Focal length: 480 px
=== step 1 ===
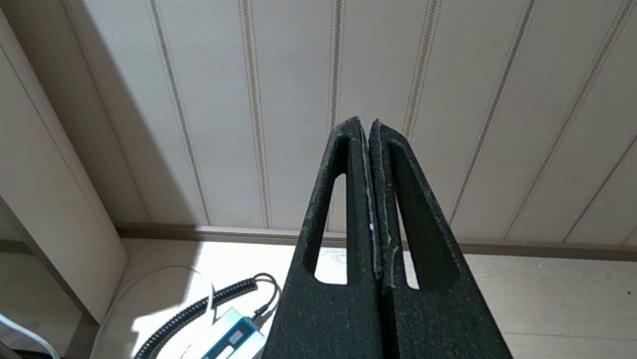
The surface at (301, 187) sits 0.684 m from the camera.
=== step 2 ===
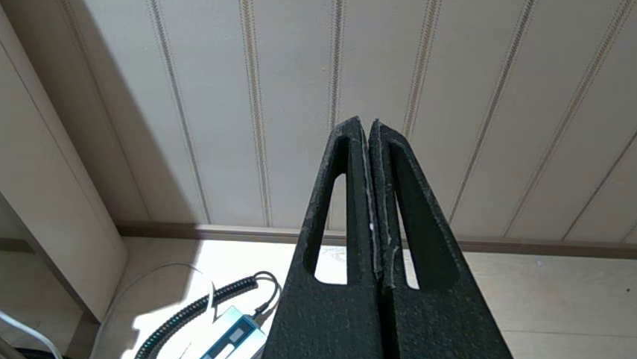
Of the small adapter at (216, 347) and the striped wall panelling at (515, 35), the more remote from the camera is the small adapter.
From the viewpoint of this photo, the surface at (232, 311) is 0.675 m away.
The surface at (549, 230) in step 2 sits 0.718 m from the camera.
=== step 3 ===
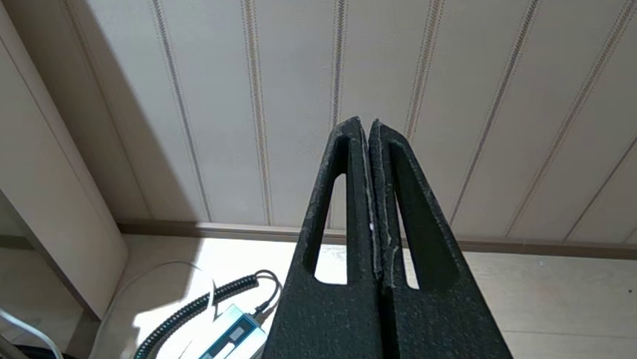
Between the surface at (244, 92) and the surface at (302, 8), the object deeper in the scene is the surface at (244, 92).
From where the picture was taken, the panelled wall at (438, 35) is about 0.474 m away.
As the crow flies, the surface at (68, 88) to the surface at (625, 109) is 0.656 m.
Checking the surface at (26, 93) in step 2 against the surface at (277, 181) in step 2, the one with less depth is the surface at (26, 93) in step 2.
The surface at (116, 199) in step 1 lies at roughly 0.768 m from the camera.
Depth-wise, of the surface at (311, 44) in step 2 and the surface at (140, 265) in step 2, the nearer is the surface at (311, 44) in step 2.
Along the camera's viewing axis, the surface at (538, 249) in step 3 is 0.752 m out.
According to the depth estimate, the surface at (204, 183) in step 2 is 0.713 m from the camera.
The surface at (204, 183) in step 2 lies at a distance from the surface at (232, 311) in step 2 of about 0.185 m.
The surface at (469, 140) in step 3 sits 0.581 m from the camera.
